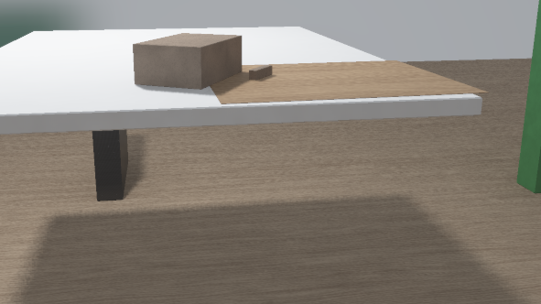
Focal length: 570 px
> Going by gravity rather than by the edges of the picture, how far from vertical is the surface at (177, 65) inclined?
Approx. 0 degrees
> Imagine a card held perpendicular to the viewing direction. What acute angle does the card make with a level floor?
Approx. 72 degrees
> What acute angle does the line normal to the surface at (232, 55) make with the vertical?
Approx. 90 degrees
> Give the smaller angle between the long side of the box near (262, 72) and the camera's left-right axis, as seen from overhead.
Approx. 64 degrees
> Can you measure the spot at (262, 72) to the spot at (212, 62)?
Approx. 0.11 meters
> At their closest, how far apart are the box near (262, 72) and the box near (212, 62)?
Approx. 0.04 meters
